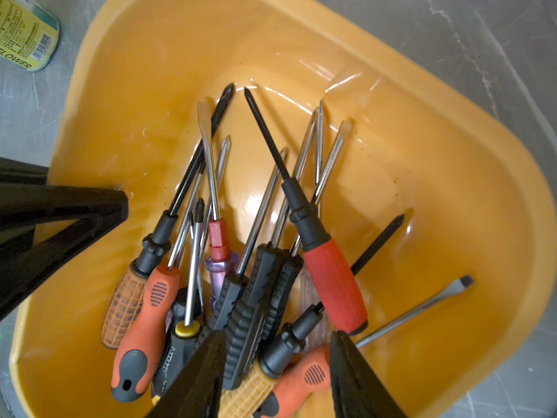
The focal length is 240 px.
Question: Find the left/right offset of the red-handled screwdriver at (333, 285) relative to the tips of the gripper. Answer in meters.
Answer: right: 0.031 m

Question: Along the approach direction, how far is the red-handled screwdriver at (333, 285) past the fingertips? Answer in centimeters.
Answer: 2.7 cm

